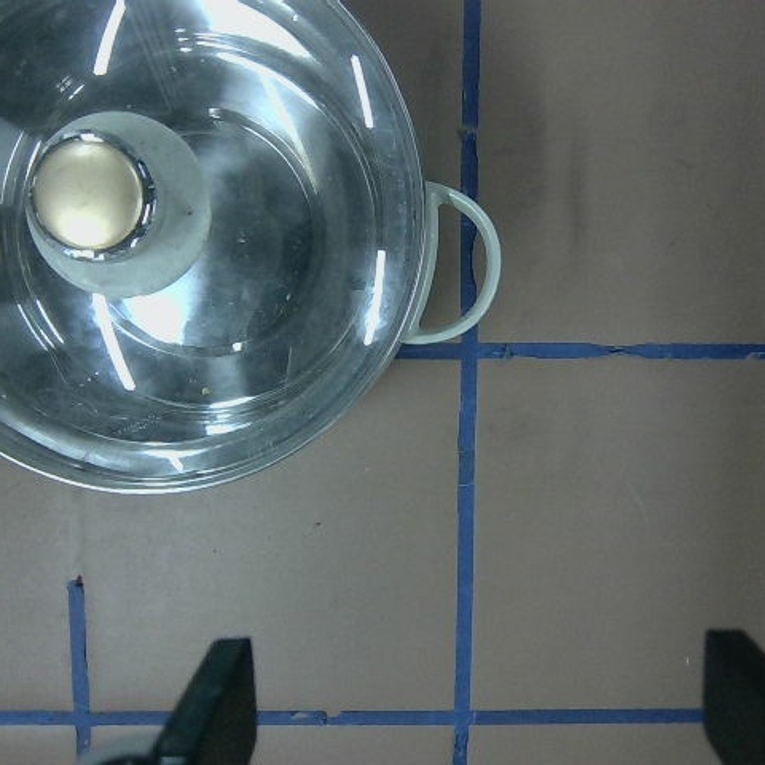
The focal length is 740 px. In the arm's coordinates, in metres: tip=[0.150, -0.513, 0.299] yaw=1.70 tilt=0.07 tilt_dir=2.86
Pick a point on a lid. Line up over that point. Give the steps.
Lid: at (166, 192)
Where the gripper would land: (430, 460)
Offset right in the image ~ -0.099 m
Offset up in the image ~ 0.125 m
Image right, in the arm's axes = (cos(yaw), sin(yaw)) = (cos(1.70), sin(1.70)) = (-0.129, 0.992)
Image up, in the arm's axes = (-sin(yaw), cos(yaw)) = (-0.992, -0.129)
Move = offset right * image right + offset up * image up = -0.099 * (-0.129, 0.992) + 0.125 * (-0.992, -0.129) = (-0.111, -0.114) m
New position = tip + move = (0.150, -0.513) + (-0.111, -0.114) = (0.039, -0.627) m
Distance to move = sqrt((-0.111)**2 + (-0.114)**2) = 0.159 m
Already lined up (within 0.02 m)? 0.159 >= 0.02, so no
